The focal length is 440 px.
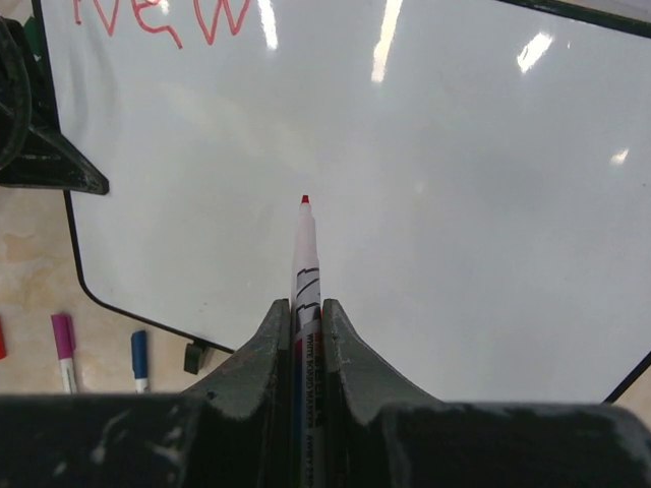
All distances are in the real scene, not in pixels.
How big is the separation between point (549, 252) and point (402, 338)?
0.393 ft

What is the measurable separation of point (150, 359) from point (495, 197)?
0.320 meters

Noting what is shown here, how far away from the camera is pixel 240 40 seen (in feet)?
0.754

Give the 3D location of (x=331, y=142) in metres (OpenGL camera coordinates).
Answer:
(0.003, 0.057, -0.250)

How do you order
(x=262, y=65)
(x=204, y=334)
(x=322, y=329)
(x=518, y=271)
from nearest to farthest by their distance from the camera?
(x=322, y=329), (x=262, y=65), (x=518, y=271), (x=204, y=334)

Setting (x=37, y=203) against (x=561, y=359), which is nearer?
(x=561, y=359)

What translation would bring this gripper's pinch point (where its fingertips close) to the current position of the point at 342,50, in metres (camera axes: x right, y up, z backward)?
(0.013, 0.119, -0.072)

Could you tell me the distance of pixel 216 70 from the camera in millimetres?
242

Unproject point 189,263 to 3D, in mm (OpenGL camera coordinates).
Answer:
(-103, -15, -332)

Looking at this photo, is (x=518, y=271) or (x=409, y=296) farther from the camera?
(x=409, y=296)

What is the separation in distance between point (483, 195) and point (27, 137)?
0.951 feet

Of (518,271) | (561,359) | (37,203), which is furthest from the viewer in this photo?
(37,203)

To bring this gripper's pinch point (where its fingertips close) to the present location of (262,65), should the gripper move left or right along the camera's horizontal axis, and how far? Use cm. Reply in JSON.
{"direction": "left", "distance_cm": 2.8}

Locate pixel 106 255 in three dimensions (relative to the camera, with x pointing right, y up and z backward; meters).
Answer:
(-0.174, -0.009, -0.346)

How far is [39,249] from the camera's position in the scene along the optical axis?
16.26 inches

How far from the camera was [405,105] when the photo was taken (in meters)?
0.229

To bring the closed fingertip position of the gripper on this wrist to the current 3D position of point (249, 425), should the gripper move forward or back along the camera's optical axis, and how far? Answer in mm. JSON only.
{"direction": "back", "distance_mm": 107}

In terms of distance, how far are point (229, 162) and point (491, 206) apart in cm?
15.9

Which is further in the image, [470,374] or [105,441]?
[470,374]

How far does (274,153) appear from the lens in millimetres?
263

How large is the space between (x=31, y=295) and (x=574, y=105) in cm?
45.4

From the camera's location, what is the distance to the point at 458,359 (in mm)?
323

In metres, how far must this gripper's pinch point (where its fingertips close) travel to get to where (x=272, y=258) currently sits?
0.167

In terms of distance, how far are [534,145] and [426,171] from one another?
0.056 meters

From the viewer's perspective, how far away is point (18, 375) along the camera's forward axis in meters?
0.390

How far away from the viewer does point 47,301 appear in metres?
0.403

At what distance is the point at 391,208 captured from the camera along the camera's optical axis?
267mm
